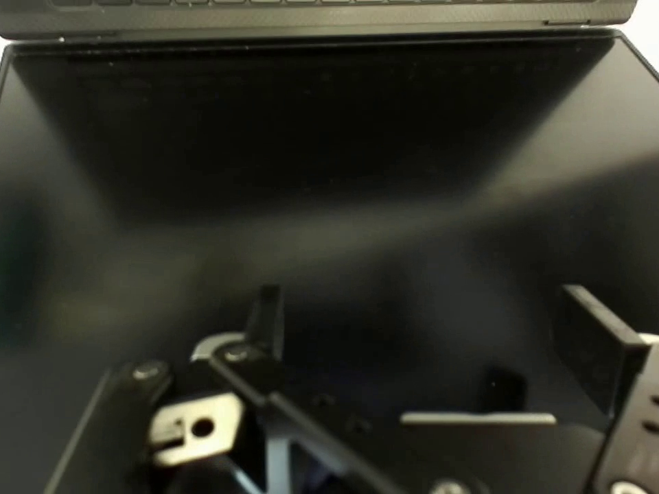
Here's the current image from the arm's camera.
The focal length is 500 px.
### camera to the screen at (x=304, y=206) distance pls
8.0 inches

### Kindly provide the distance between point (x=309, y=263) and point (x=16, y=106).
6.0 inches

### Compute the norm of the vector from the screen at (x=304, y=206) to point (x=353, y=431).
5.1 inches

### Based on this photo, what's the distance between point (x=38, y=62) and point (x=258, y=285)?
6.6 inches

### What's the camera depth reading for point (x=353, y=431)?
3.3 inches

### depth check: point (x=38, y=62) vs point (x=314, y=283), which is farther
point (x=38, y=62)

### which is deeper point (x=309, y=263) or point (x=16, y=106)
point (x=16, y=106)

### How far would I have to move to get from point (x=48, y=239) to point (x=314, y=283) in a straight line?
3.9 inches

